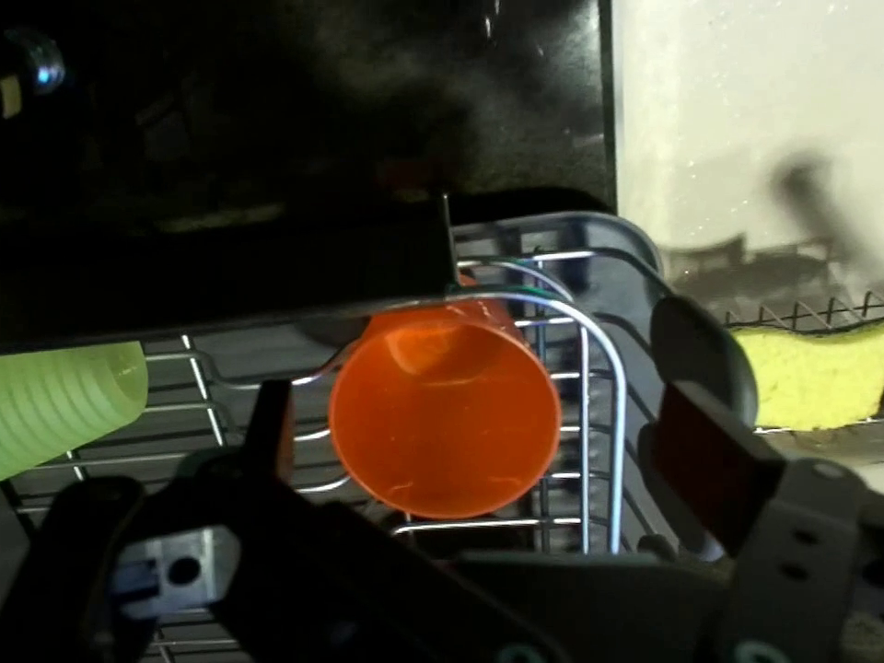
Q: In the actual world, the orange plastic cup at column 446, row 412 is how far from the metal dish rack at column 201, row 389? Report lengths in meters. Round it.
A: 0.12 m
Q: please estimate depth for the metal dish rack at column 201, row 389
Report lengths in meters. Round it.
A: 0.34 m
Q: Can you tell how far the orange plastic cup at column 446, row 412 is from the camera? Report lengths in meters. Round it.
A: 0.29 m
